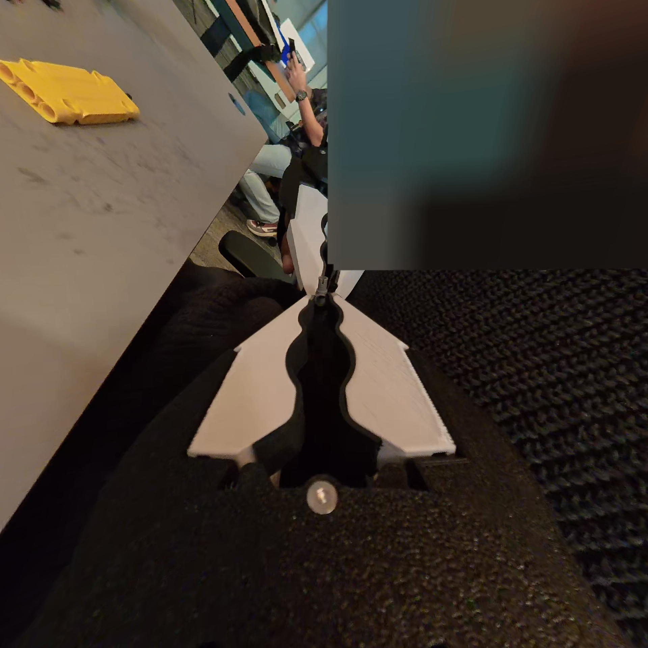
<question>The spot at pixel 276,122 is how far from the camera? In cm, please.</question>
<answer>About 180.3 centimeters.</answer>
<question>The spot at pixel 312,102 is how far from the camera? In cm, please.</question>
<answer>About 165.1 centimeters.</answer>
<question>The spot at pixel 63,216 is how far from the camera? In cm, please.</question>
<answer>About 10.8 centimeters.</answer>
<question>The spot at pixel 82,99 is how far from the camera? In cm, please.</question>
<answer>About 13.8 centimeters.</answer>
